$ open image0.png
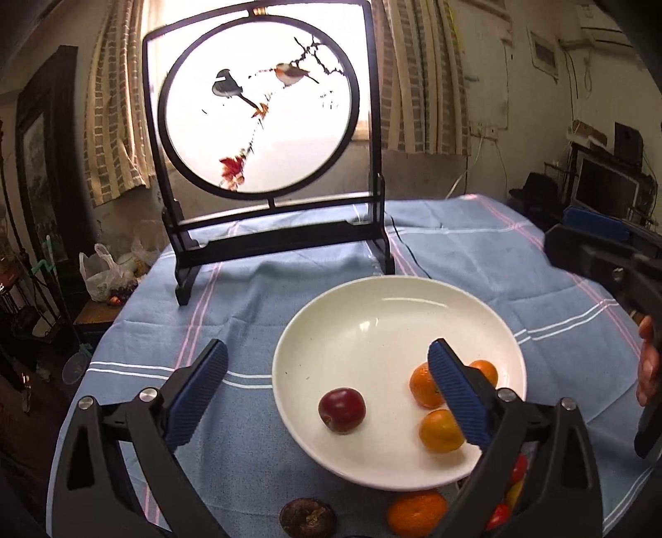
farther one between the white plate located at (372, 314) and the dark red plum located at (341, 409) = the white plate
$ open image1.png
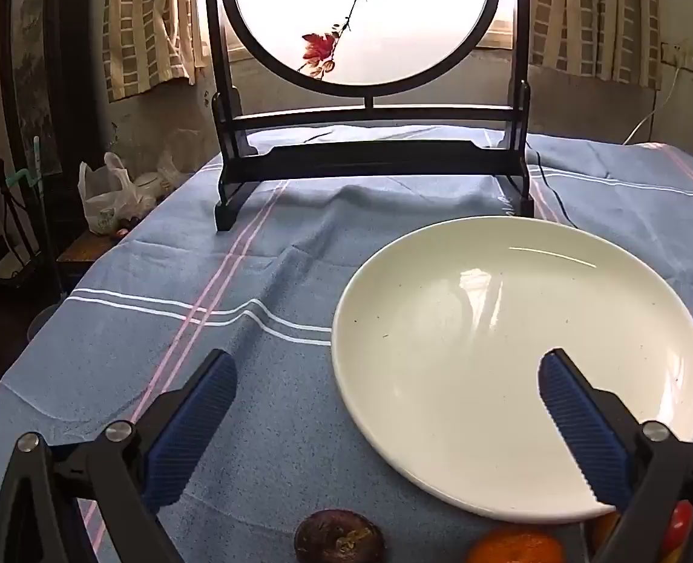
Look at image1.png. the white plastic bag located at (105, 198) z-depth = 0.947 metres
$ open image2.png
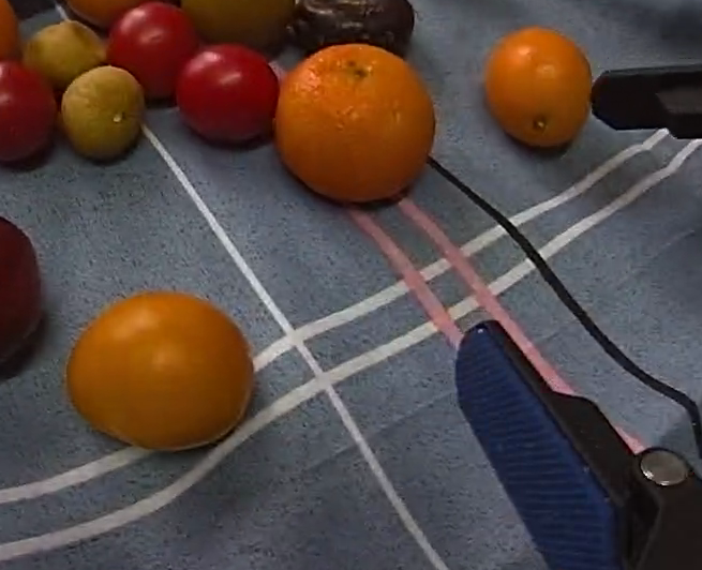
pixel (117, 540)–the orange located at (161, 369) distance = 0.043 metres
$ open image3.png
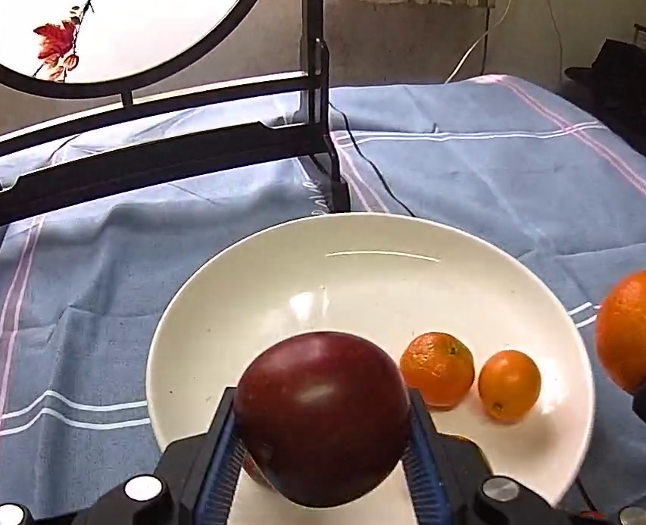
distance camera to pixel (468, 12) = 1.043 metres
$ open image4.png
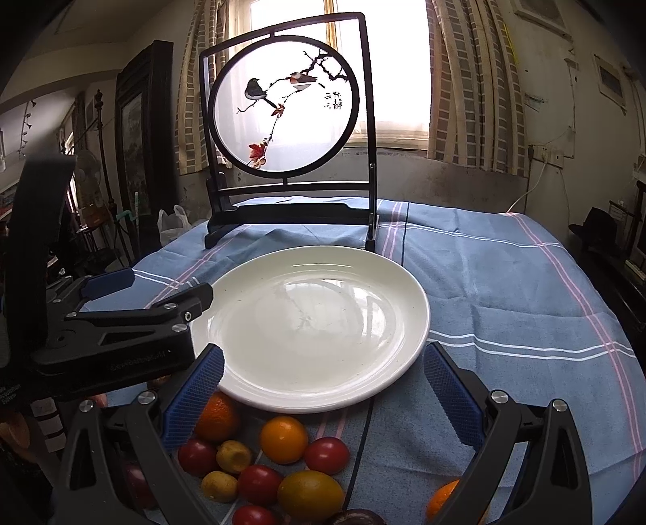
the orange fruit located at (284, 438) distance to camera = 0.136 metres
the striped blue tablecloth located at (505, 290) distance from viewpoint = 0.291 metres
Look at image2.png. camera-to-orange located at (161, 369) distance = 0.127 metres
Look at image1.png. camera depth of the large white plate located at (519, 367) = 0.217 metres
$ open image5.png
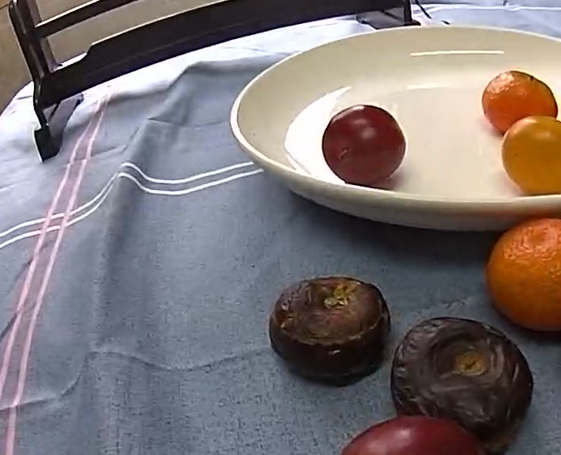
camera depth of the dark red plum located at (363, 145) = 0.226 metres
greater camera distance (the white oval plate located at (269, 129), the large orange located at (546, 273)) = the white oval plate
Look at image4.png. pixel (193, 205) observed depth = 1.403 metres
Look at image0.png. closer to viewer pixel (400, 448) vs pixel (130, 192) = pixel (400, 448)
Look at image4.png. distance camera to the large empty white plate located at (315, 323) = 0.269 metres
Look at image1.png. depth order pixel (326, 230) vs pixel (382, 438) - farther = pixel (326, 230)
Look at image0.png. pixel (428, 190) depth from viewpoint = 1.085 metres
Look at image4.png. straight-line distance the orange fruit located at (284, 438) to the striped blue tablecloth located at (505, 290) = 0.338 metres
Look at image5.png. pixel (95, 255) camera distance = 0.234 metres
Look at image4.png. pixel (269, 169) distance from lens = 0.448 metres
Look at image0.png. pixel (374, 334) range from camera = 0.284 metres
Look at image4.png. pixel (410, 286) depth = 0.273 metres
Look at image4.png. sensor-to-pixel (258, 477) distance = 0.114 metres
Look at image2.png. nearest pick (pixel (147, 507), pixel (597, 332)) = pixel (147, 507)
